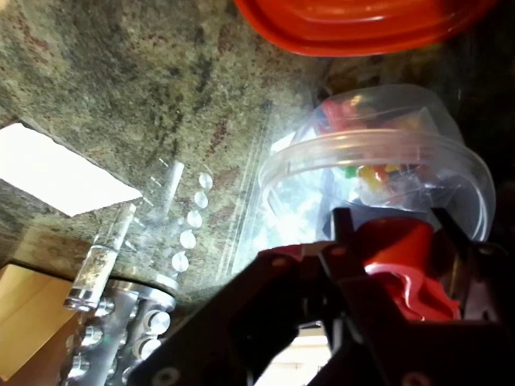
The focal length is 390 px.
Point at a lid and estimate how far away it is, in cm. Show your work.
Pixel: (313, 27)
Edges: (254, 28), (466, 28)
Size in pixels = 466 - 254 = 212 px
Physical size ≈ 12.8 cm
Distance = focal length × physical size / size in pixels = 390 × 12.8 / 212 = 23.5 cm
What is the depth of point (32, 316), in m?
0.883
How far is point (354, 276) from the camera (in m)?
0.109
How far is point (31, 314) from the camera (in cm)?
88.3
